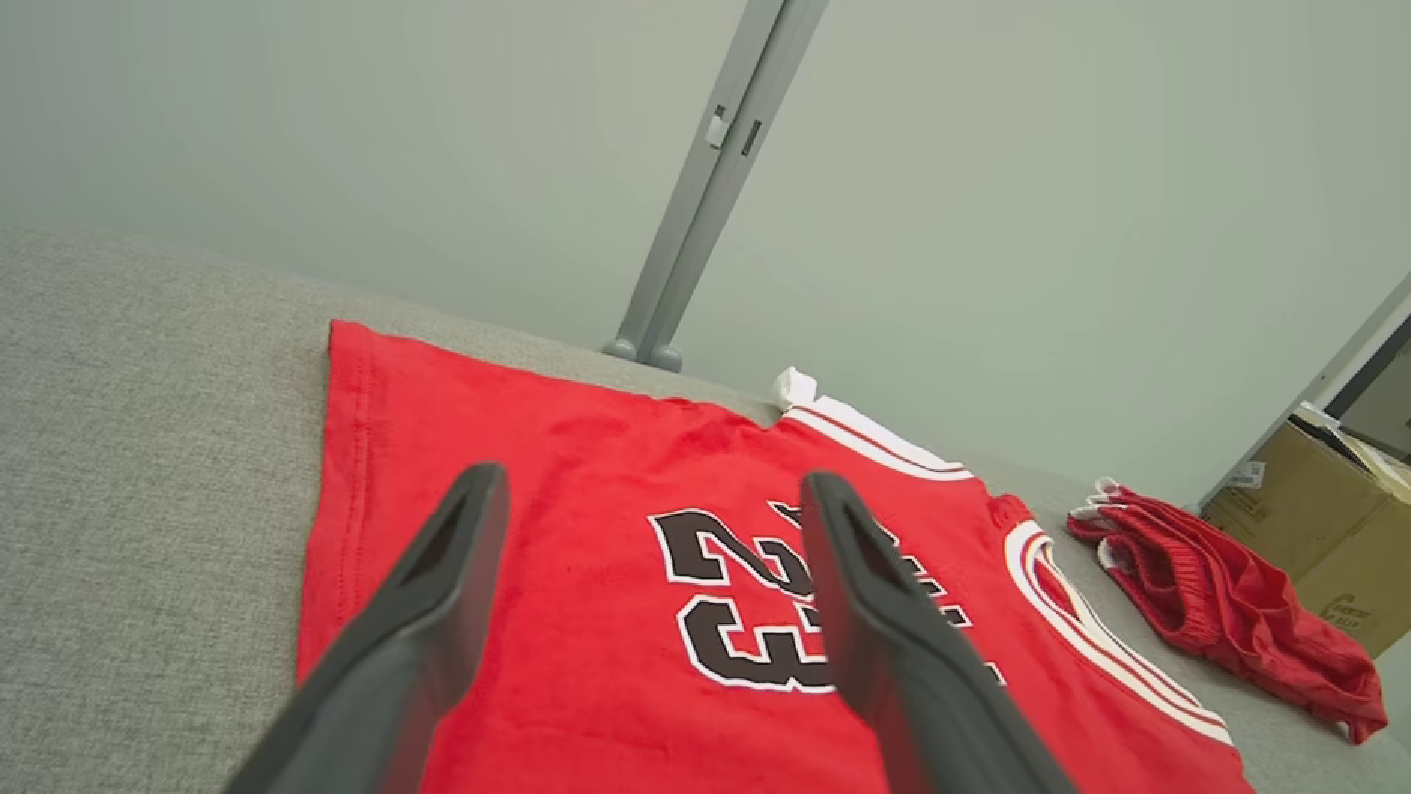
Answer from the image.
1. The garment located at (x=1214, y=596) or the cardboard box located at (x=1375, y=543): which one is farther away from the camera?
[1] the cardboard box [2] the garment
1
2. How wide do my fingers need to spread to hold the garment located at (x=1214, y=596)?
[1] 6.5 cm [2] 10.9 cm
1
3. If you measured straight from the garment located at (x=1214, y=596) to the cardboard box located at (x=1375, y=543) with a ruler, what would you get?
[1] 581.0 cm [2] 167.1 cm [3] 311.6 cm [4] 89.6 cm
4
